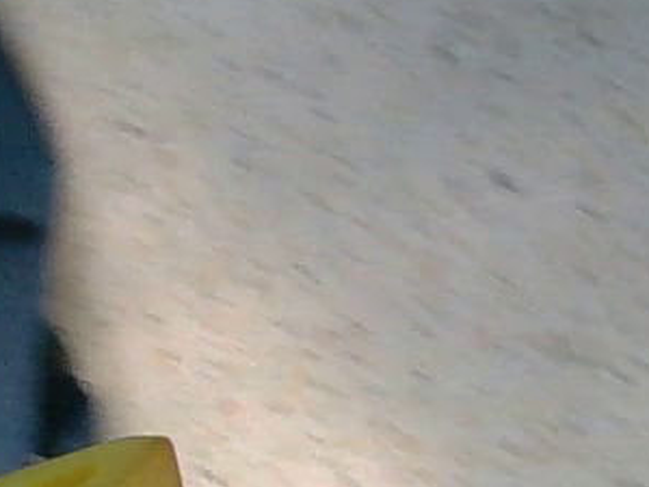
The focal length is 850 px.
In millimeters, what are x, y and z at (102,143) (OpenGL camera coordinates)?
(-61, 28, -248)

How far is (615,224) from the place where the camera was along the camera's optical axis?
0.537 feet

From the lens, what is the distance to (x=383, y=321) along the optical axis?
0.651 feet

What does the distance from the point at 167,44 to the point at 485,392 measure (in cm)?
12.4

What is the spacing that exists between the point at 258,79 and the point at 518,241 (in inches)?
3.13

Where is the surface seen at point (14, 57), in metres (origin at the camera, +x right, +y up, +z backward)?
(-0.093, 0.057, -0.268)

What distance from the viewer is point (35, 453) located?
0.802ft

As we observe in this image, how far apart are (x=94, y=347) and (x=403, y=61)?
5.01 inches

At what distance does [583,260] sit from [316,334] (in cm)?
7.0

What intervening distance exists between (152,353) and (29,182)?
0.06 m

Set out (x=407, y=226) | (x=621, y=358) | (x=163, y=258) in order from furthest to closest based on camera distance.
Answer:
(x=163, y=258), (x=407, y=226), (x=621, y=358)

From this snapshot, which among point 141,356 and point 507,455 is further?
point 141,356

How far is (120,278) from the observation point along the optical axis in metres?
0.25

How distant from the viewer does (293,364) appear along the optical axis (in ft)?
0.71

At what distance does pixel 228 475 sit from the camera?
231 millimetres

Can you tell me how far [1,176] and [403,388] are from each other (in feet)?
0.42

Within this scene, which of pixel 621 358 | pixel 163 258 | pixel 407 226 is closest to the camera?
pixel 621 358

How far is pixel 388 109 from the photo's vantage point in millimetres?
192

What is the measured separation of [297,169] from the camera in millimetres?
209

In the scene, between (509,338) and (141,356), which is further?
(141,356)

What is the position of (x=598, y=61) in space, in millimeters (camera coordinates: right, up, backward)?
(55, 36, -162)

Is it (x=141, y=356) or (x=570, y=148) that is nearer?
(x=570, y=148)

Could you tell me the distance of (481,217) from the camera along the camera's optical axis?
181mm
